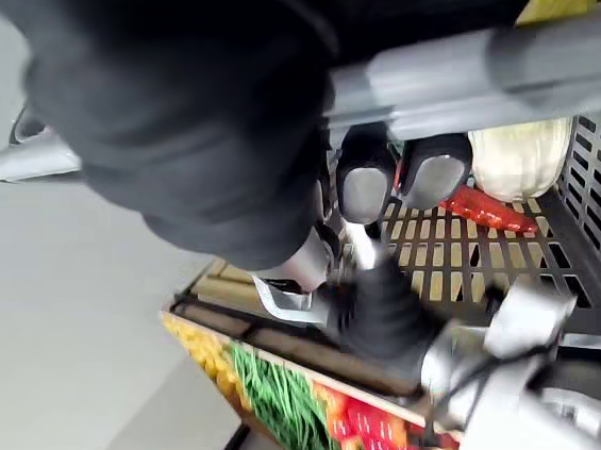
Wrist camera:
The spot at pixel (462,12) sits 10.8 cm from the camera.
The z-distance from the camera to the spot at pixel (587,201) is 32.8 cm.
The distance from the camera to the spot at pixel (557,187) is 39.4 cm.
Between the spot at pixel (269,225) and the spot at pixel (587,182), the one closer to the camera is the spot at pixel (269,225).
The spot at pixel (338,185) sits 8.3 cm from the camera.
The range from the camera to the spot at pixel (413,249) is 39.6 cm.
